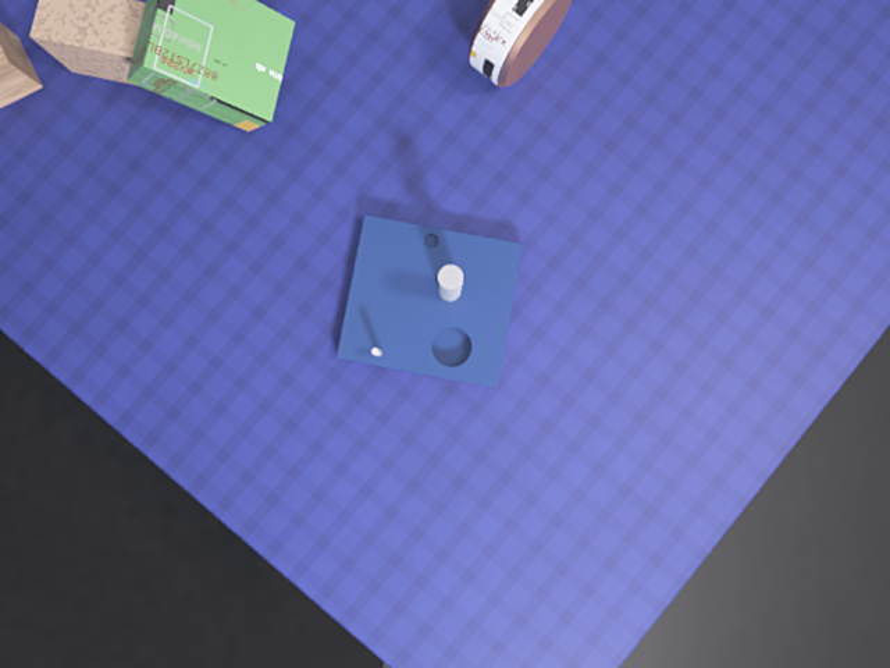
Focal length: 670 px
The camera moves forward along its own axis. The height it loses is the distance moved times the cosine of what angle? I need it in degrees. 4 degrees
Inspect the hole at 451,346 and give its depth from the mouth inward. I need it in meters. 0.010 m
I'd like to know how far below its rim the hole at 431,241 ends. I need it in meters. 0.004 m
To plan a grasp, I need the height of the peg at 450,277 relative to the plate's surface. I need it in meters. 0.063 m
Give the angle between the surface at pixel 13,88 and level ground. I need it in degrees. 90 degrees
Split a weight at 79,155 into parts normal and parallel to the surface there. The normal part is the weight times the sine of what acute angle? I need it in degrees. 90 degrees
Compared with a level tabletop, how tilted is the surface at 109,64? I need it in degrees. 90 degrees
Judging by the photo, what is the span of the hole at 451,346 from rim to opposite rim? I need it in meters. 0.030 m
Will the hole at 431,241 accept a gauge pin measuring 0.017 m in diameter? no
